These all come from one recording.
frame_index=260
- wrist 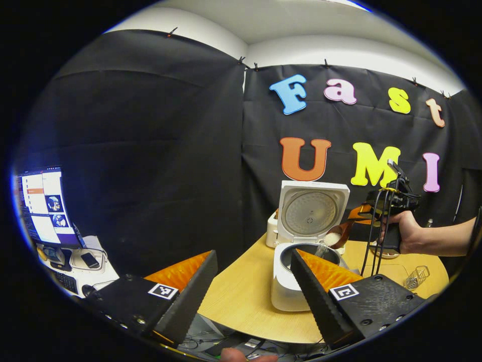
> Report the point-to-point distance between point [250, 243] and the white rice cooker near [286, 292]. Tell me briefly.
My estimate is 83.2 centimeters.
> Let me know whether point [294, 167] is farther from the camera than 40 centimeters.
yes
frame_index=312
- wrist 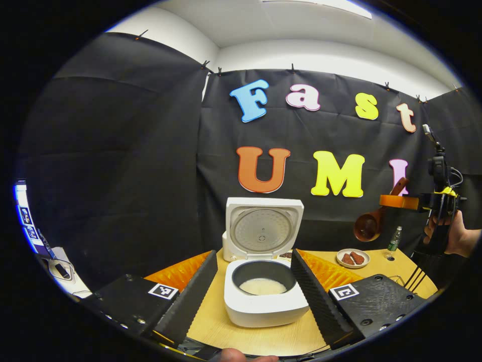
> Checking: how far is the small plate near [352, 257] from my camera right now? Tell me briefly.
The depth is 58.2 centimeters.
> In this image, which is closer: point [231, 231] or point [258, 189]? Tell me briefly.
I'd say point [231, 231].
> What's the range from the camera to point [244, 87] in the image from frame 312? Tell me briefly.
Around 90.6 centimeters.
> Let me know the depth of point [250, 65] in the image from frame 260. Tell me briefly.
Roughly 95.5 centimeters.
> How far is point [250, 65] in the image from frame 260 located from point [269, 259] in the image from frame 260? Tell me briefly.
The distance is about 145.6 centimeters.
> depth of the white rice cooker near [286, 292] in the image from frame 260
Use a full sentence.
The camera is 28.0 centimeters from the white rice cooker near [286, 292] in the image from frame 260.
